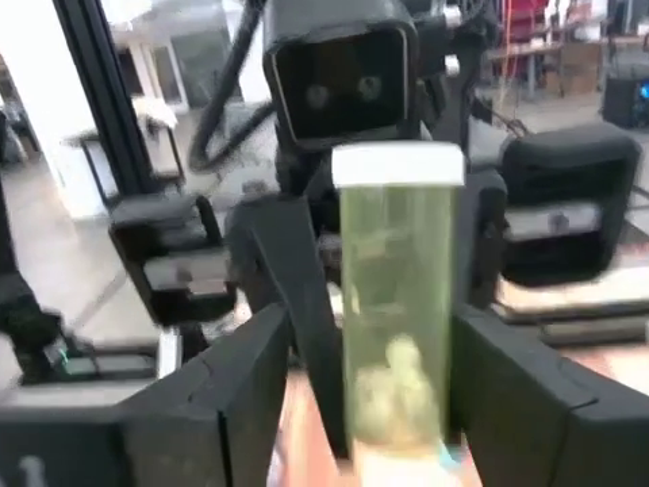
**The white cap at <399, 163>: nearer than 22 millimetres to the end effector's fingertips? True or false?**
False

